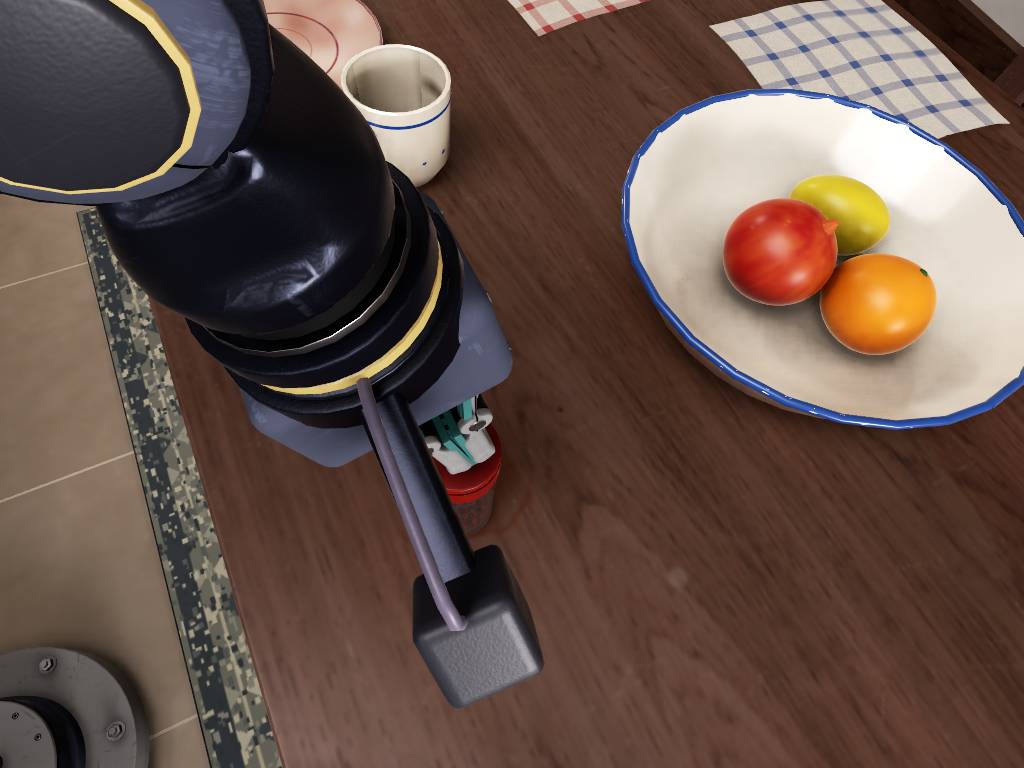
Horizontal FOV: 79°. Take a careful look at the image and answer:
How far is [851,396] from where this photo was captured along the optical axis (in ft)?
1.40

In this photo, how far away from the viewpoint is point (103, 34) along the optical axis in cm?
6.6

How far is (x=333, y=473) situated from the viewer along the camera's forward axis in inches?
15.56

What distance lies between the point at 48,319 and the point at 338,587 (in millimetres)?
1283

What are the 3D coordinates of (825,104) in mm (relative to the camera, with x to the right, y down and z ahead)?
(256, -228, 505)

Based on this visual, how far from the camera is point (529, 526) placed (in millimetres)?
388

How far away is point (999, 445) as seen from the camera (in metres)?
0.44

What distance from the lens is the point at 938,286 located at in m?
0.48

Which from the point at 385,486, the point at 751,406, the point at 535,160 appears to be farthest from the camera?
the point at 535,160

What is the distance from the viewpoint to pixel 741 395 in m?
0.44

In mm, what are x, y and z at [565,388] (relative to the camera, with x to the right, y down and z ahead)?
(38, 3, 436)

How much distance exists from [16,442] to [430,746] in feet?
3.98

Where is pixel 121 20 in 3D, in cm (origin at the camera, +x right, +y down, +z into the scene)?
(-4.2, -3.9, 6.6)

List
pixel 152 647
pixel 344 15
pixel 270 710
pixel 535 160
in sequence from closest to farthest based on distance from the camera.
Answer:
pixel 270 710, pixel 535 160, pixel 344 15, pixel 152 647

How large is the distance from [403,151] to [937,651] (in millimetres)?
484

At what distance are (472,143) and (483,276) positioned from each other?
145 mm

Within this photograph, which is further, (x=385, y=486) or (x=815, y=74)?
(x=815, y=74)

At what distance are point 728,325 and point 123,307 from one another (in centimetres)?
129.7

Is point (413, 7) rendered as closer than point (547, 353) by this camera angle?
No

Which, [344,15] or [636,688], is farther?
[344,15]

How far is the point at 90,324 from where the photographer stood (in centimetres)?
128.4

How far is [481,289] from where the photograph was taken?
16.6cm

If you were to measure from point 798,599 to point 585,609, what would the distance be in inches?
5.21
